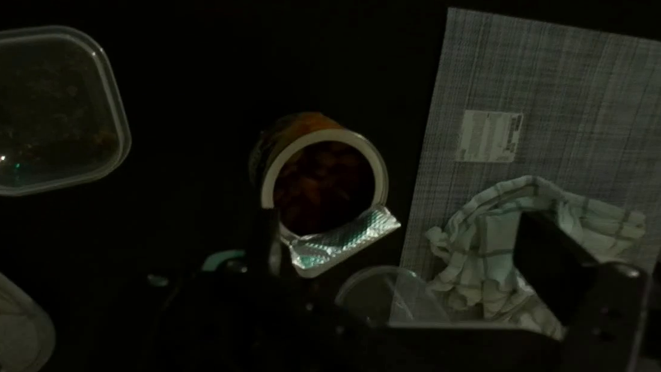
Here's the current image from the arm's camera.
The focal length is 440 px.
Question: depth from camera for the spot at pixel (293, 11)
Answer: It's roughly 29.8cm from the lens.

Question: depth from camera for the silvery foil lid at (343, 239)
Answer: It's roughly 28.5cm from the lens.

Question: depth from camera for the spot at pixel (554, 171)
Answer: It's roughly 42.2cm from the lens.

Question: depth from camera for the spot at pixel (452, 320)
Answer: It's roughly 43.7cm from the lens.

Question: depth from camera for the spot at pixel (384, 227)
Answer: It's roughly 29.2cm from the lens.

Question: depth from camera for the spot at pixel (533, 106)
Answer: It's roughly 38.9cm from the lens.

